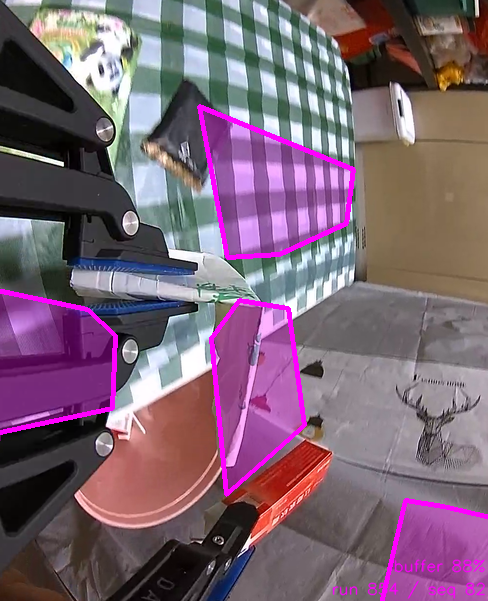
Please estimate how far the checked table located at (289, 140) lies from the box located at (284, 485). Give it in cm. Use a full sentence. Going straight from the checked table located at (289, 140) to the box located at (284, 485) covers 37.5 cm.
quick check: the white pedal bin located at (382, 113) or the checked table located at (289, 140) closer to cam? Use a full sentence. Comparing the white pedal bin located at (382, 113) with the checked table located at (289, 140), the nearer to the camera is the checked table.
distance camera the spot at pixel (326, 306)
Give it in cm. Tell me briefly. The depth of the spot at pixel (326, 306) is 101.0 cm.
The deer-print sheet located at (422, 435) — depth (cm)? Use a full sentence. The distance from the camera to the deer-print sheet located at (422, 435) is 43.6 cm.
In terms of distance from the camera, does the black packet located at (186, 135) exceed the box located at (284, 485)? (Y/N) Y.
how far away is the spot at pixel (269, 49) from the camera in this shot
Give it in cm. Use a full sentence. The estimated depth of the spot at pixel (269, 49) from the camera is 28.7 cm.
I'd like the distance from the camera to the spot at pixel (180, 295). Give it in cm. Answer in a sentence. The camera's distance to the spot at pixel (180, 295) comes out to 10.3 cm.
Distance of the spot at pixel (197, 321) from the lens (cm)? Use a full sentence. The estimated depth of the spot at pixel (197, 321) from the camera is 28.1 cm.
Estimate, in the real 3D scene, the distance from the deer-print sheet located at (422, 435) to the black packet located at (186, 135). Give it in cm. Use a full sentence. In the real scene, the deer-print sheet located at (422, 435) and the black packet located at (186, 135) are separated by 57.2 cm, point to point.
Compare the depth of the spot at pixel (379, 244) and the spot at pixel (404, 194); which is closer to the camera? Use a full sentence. Comparing the spot at pixel (379, 244) and the spot at pixel (404, 194), the smaller distance from the camera belongs to the spot at pixel (404, 194).
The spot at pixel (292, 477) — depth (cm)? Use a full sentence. As far as I can tell, the spot at pixel (292, 477) is 17.6 cm from the camera.
